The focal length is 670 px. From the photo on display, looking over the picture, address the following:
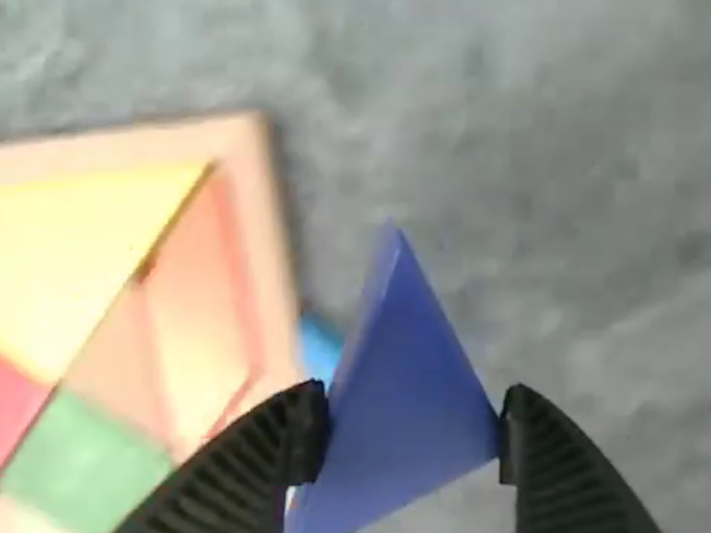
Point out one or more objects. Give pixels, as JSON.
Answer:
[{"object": "dark blue triangle", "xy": [407, 385]}]

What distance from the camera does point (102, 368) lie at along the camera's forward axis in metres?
0.18

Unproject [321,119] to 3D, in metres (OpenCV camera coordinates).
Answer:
(-0.008, -0.036, 0.166)

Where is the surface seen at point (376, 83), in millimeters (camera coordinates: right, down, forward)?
(5, -44, 163)

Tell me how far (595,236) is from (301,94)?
8.0 cm

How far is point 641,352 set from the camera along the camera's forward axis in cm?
16.9

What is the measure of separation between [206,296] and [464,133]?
77 millimetres

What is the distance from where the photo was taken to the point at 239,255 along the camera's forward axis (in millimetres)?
169

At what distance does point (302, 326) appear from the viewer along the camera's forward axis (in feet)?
0.56

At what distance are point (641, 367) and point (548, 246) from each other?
0.04m

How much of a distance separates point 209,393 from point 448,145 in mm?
90

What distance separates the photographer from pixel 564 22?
0.16 metres

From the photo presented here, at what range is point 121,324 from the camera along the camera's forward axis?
178mm

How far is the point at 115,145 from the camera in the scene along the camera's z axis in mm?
167

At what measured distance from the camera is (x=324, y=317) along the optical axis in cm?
17.5
